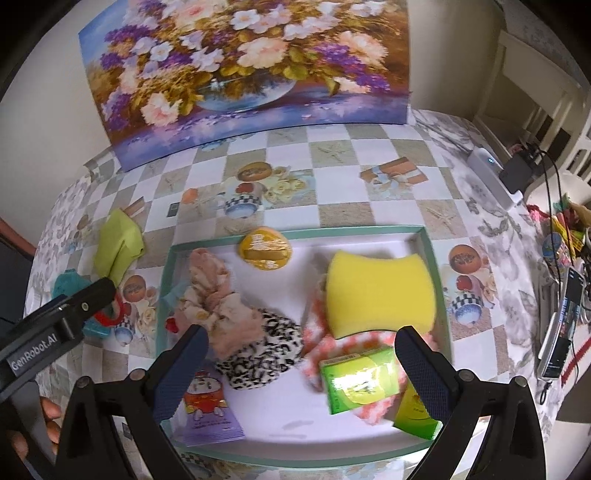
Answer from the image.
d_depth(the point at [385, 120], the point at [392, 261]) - 13 centimeters
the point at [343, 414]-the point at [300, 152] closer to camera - the point at [343, 414]
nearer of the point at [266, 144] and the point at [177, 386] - the point at [177, 386]
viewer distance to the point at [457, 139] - 31 centimeters
